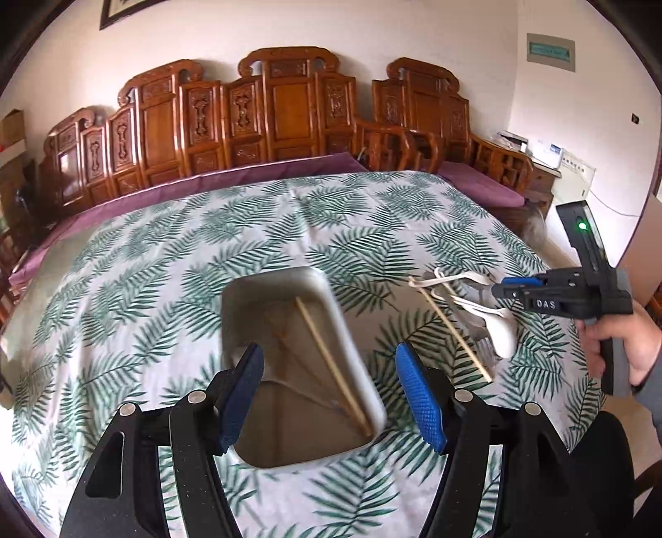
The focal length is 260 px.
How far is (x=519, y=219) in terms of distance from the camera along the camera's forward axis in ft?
3.501

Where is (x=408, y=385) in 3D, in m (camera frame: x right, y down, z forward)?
(0.034, 0.045, 0.102)

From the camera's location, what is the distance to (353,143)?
1221 millimetres

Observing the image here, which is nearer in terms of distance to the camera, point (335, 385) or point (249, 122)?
point (335, 385)

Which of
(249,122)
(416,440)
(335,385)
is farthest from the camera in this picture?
(249,122)

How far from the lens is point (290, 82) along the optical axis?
99.4 centimetres

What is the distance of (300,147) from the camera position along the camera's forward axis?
1.185 meters

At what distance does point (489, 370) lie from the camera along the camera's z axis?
10.07 inches

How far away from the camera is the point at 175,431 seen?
2.32 inches

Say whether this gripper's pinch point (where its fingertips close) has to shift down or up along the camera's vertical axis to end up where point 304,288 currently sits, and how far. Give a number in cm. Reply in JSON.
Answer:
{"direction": "up", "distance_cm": 2.7}

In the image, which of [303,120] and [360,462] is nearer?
[360,462]

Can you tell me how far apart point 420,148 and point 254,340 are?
1009 millimetres

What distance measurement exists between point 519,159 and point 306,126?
118.6 cm

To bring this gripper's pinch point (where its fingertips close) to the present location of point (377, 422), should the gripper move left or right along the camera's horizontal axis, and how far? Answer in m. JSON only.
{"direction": "right", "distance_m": 0.040}

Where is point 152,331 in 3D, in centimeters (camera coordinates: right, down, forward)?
(-24.6, 6.9, 28.3)

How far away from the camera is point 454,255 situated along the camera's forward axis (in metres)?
0.427

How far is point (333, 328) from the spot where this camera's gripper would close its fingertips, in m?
0.170

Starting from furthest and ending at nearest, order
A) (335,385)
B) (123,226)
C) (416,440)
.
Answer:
1. (123,226)
2. (335,385)
3. (416,440)

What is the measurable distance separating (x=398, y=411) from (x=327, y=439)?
76 mm

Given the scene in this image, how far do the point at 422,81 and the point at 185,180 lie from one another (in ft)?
4.716

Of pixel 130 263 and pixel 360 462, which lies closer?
pixel 360 462

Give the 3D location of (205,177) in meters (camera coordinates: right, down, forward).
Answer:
(-0.591, -0.490, 1.025)

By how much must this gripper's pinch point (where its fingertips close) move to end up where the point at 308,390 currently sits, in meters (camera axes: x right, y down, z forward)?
(-0.023, 0.076, 0.114)

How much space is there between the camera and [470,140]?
4.273 ft

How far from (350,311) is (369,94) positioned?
138.5 centimetres

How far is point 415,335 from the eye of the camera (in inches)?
11.77

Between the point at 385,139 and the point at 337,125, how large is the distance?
408mm
